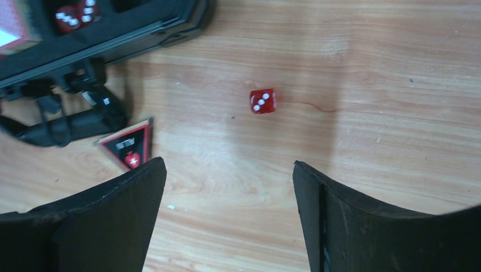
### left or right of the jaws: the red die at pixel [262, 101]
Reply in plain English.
The red die at pixel [262, 101] is positioned to the gripper's right.

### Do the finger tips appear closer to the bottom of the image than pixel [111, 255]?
No.

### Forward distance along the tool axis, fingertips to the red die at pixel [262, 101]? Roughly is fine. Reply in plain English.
The forward distance from the fingertips along the tool axis to the red die at pixel [262, 101] is 5 centimeters.

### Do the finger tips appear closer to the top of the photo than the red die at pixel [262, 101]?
No.

